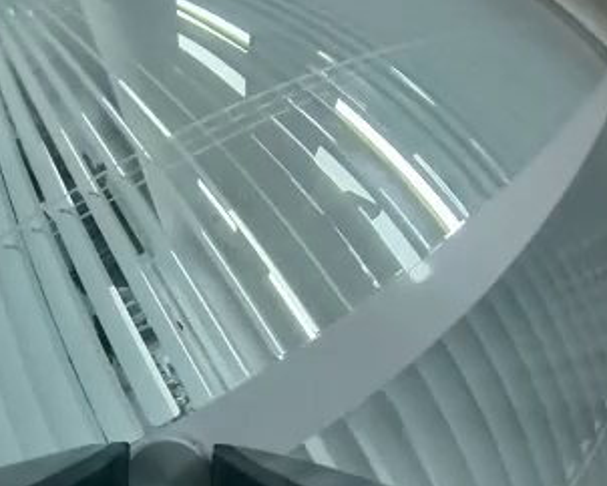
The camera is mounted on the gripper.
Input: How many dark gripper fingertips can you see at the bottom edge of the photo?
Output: Two.
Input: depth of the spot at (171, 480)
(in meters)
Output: 0.079 m.
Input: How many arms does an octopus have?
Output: An octopus has eight arms.
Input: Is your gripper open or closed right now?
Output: It's open.
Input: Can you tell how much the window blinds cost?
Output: No, I can't tell the price of the blinds from a photo.
